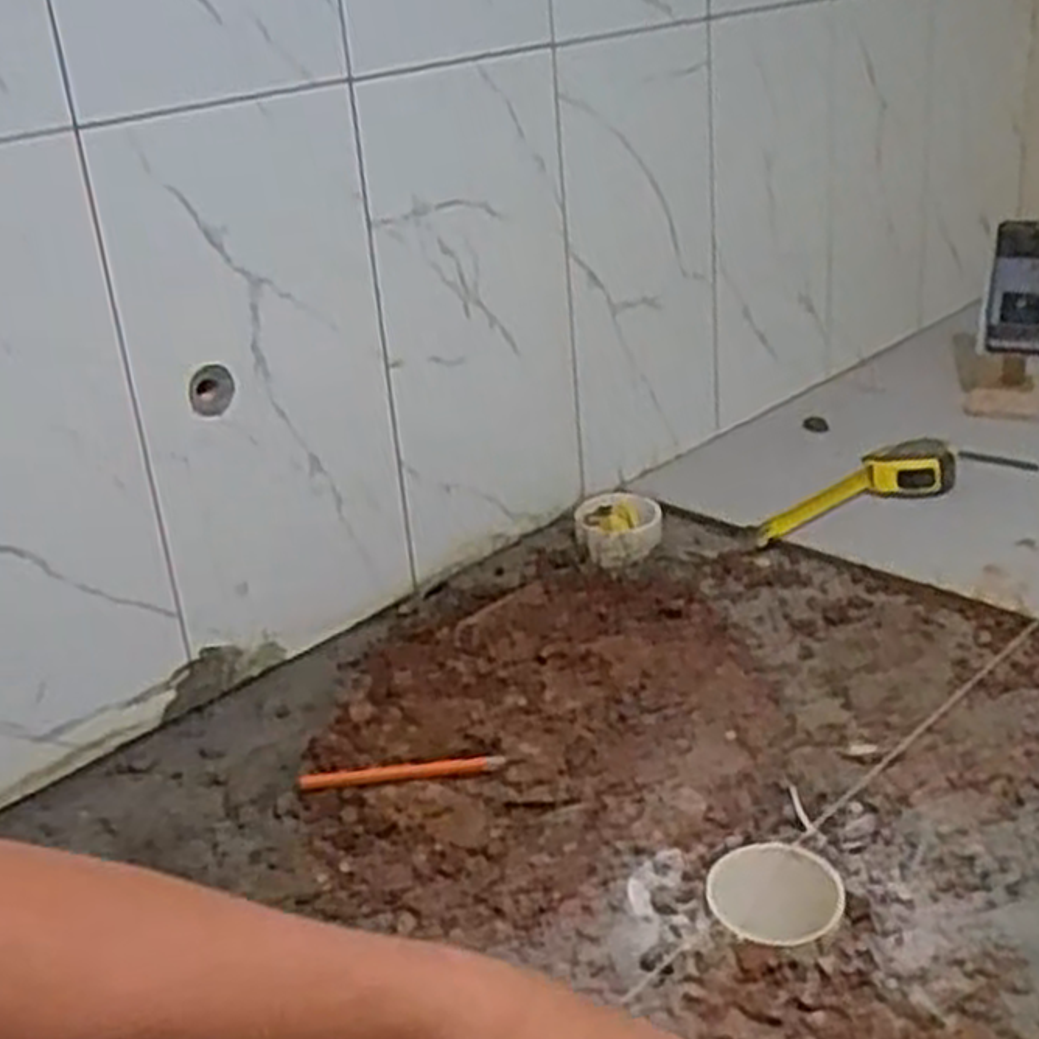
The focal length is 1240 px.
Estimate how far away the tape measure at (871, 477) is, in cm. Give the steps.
Opposite edges: (758, 528), (957, 468)
True span: about 22.7 cm
Span in the image = sqrt((957 - 758)^2 + (528 - 468)^2) = 208 px
Depth = focal length * true span / span in the image = 1240 * 22.7 / 208 = 135.3 cm
